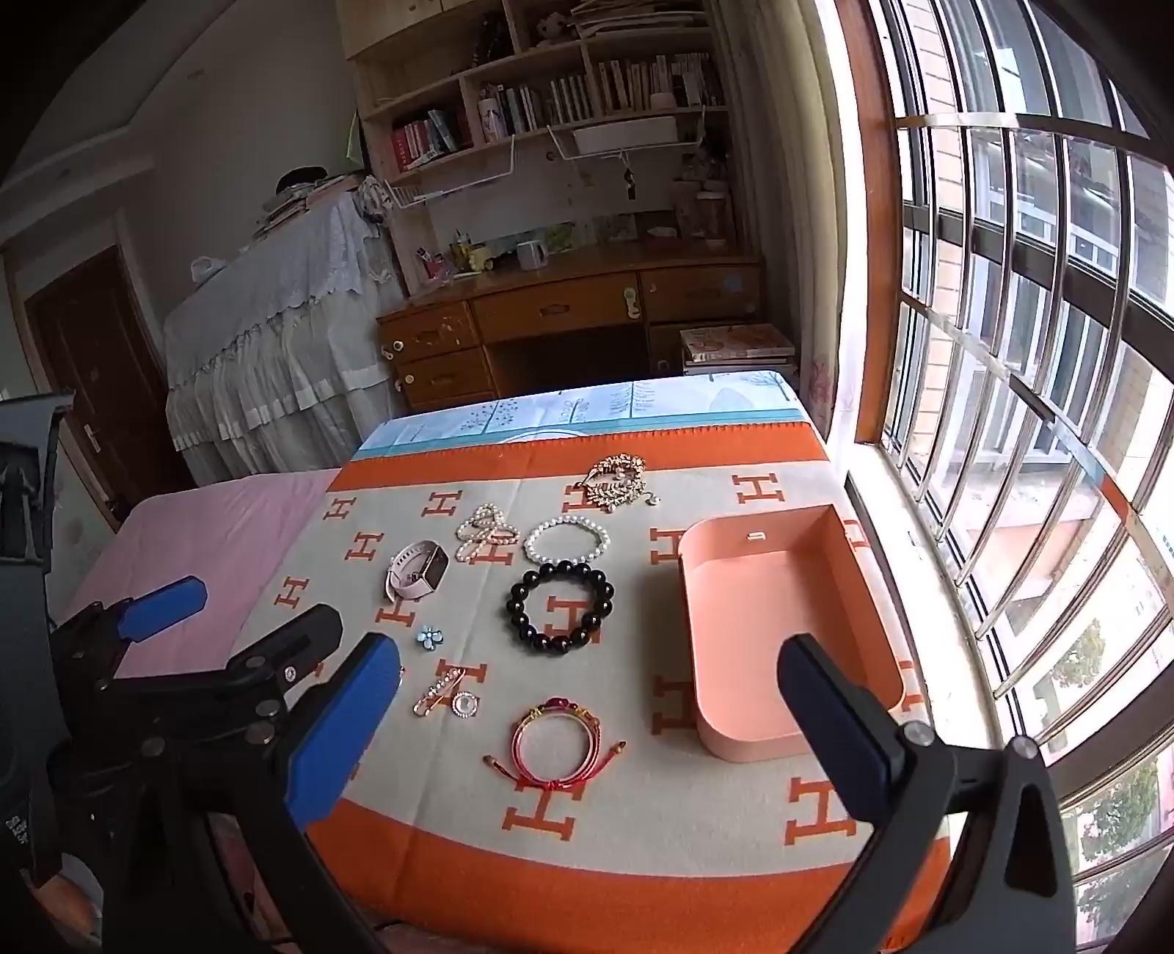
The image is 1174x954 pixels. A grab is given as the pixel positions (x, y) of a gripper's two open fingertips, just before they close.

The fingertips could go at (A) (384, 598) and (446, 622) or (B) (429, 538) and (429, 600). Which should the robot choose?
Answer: B

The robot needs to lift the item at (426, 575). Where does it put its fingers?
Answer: [[379, 597], [453, 548]]

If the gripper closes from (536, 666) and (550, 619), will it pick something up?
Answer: Yes

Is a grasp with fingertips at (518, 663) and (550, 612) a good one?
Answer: Yes

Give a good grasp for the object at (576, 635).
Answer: [[500, 627], [540, 611]]

